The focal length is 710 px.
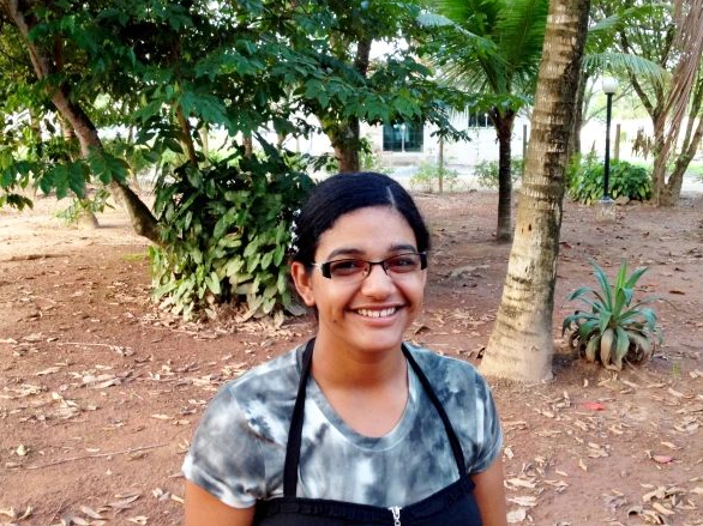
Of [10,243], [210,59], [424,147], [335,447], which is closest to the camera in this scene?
[335,447]

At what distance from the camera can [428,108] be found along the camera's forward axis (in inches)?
264

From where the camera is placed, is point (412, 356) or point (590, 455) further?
point (590, 455)

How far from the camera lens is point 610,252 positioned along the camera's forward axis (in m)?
10.5

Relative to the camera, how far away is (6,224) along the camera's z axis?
13206mm

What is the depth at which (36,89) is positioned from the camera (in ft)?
20.9

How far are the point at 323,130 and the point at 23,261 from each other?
4.69 metres

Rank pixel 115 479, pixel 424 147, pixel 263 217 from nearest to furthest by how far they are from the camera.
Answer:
pixel 115 479
pixel 263 217
pixel 424 147

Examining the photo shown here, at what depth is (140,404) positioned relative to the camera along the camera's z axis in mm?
5047

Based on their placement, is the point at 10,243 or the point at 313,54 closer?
the point at 313,54

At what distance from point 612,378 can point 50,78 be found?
5.16 metres

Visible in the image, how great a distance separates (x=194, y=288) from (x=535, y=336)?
137 inches

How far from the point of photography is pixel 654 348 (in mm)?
5629

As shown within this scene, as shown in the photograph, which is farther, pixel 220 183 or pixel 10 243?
pixel 10 243

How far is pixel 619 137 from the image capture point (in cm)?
2035

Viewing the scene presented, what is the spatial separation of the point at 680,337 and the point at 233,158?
4.48 meters

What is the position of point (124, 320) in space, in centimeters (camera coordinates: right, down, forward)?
(-221, 56, 695)

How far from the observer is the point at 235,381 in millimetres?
1544

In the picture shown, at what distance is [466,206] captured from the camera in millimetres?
16140

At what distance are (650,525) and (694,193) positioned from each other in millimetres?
17890

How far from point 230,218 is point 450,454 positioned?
17.3 ft

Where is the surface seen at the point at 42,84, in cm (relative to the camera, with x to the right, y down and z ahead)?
(-269, -156, 622)

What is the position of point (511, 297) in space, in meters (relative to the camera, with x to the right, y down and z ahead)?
(1.14, 0.25, 4.98)
